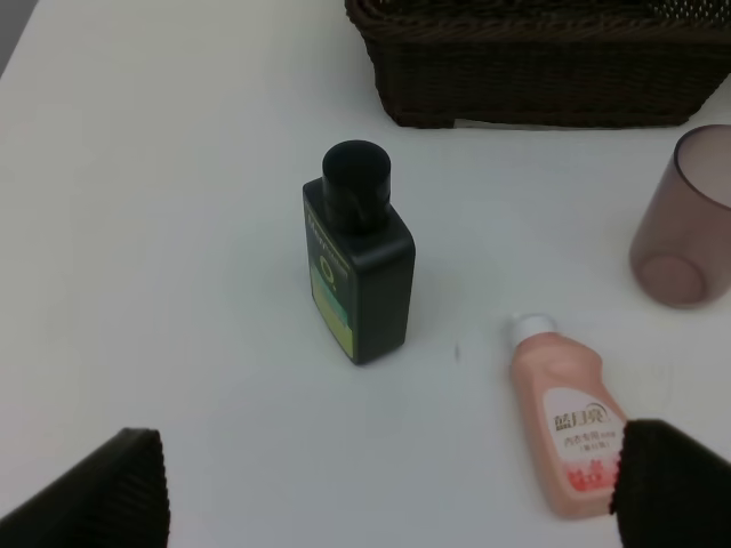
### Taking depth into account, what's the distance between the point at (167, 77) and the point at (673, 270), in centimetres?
Close to 41.5 cm.

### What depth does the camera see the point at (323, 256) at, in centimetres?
Estimated at 37.7 cm.

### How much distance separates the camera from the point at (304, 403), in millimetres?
409 mm.

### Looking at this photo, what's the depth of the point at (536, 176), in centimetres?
It's about 52.1 cm away.

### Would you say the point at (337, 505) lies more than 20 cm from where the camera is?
yes

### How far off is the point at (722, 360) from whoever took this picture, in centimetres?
It's roughly 43.1 cm from the lens.

